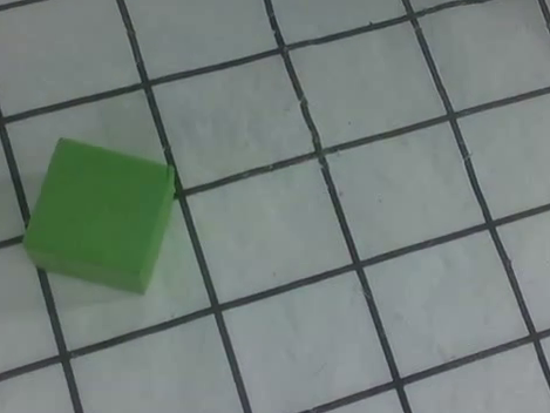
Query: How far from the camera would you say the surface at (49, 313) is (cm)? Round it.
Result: about 33 centimeters
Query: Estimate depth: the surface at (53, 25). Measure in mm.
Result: about 360 millimeters
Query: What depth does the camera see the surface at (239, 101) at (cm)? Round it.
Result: about 36 centimeters
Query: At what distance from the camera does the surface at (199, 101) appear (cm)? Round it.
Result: about 36 centimeters
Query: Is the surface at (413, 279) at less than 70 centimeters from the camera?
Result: yes
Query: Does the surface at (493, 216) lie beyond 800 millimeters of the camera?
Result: no
